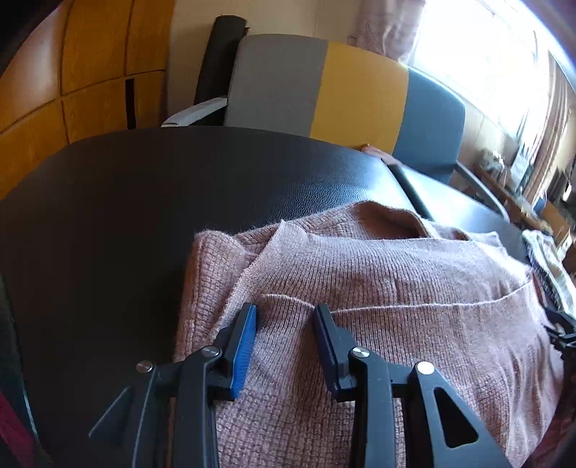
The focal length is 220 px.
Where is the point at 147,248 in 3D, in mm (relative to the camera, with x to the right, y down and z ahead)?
(-108, -1, 152)

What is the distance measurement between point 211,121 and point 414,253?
945mm

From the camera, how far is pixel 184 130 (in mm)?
358

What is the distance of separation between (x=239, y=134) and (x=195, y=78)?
946 millimetres

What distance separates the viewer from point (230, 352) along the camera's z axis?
0.241 ft

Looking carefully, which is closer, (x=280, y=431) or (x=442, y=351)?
(x=280, y=431)

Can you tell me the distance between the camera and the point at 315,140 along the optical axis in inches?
15.16

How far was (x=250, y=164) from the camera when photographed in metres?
0.27

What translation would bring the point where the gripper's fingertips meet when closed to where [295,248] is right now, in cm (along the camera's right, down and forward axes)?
(0.8, -3.5, 1.9)

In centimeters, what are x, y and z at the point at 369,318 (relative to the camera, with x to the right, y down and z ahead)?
(4.7, 3.9, 11.3)

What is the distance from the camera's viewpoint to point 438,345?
0.10 metres

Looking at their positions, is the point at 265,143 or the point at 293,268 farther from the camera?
the point at 265,143

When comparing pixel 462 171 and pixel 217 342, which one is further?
pixel 462 171

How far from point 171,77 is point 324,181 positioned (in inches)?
49.01

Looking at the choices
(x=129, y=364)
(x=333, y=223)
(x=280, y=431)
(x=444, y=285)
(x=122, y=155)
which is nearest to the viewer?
(x=280, y=431)

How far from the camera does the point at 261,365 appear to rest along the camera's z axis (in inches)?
3.66

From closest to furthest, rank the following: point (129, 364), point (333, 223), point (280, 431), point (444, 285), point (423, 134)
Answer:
1. point (280, 431)
2. point (129, 364)
3. point (444, 285)
4. point (333, 223)
5. point (423, 134)

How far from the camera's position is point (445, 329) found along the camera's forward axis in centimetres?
10.6

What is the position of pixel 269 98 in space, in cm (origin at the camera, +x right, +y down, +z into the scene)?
(-6.1, -60.3, 74.2)

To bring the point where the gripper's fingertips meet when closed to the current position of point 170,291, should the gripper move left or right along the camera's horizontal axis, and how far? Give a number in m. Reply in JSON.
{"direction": "left", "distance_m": 0.075}

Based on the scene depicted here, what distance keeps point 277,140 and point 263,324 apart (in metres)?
0.33

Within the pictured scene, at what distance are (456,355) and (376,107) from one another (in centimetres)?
95.3

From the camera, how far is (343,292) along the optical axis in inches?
4.90

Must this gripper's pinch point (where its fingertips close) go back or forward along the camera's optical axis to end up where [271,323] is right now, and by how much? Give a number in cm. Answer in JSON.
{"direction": "back", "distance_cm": 2.2}

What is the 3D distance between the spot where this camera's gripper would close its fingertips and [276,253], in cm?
3.4

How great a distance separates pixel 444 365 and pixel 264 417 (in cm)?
10.4

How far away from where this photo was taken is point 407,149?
810 millimetres
